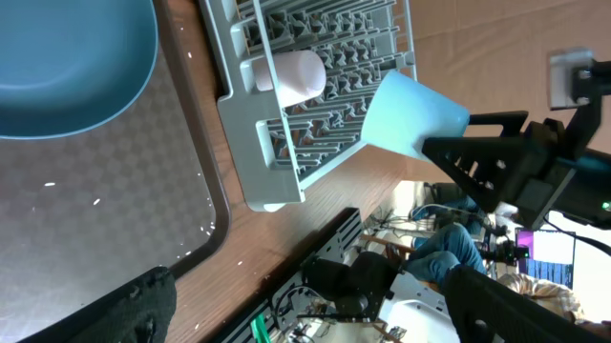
Q: Fill the blank with left or right so the sentence is correct for the camera view: 'The gripper is not to the ___ of the light blue plastic cup.'
A: right
Q: If the camera swivels sideways, in which direction, right or left, does the light blue plastic cup get centred before it is lost?
A: right
